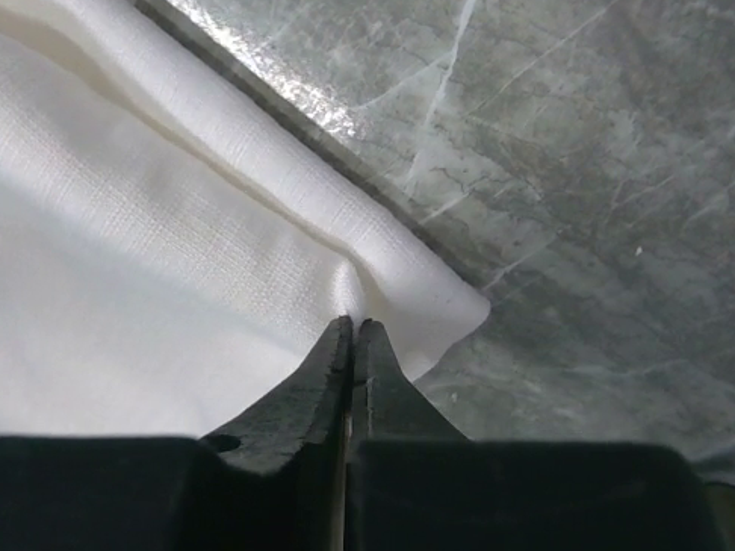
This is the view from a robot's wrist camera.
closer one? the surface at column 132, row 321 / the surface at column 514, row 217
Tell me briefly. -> The surface at column 514, row 217 is the nearer one.
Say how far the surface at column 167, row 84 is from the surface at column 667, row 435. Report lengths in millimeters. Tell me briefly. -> roughly 167 millimetres
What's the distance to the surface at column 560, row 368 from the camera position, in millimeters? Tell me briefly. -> Depth: 166 millimetres.
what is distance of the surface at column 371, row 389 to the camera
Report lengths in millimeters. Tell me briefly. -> The surface at column 371, row 389 sits about 97 millimetres away.
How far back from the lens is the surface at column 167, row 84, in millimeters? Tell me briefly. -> Looks like 152 millimetres.
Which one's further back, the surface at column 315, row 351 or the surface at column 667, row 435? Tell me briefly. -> That's the surface at column 667, row 435.
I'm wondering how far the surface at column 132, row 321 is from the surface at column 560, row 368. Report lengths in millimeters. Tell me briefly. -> About 134 millimetres apart.
